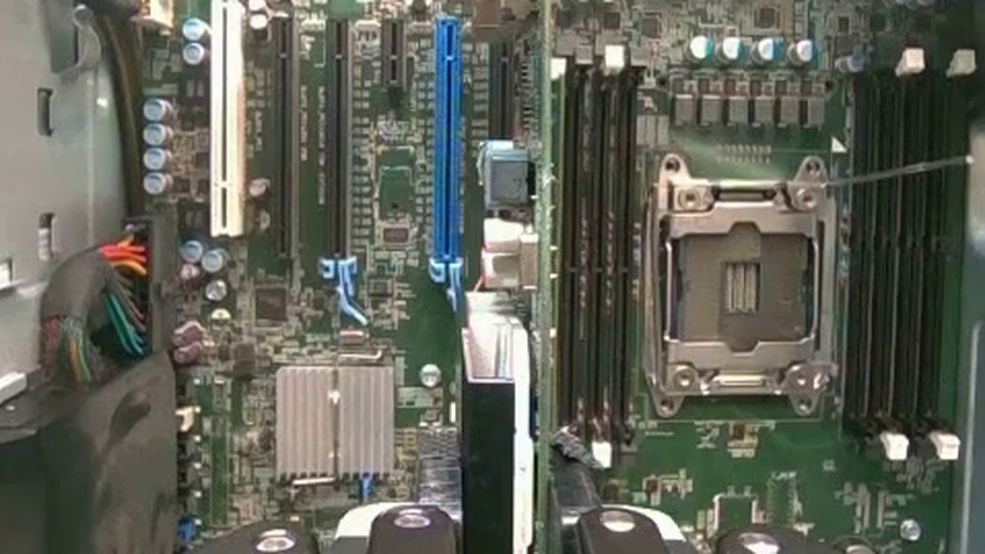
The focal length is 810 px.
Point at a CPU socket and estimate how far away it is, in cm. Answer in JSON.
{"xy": [740, 272], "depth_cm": 31.7}
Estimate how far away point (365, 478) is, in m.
0.314
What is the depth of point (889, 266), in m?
0.319
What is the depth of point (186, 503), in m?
0.314
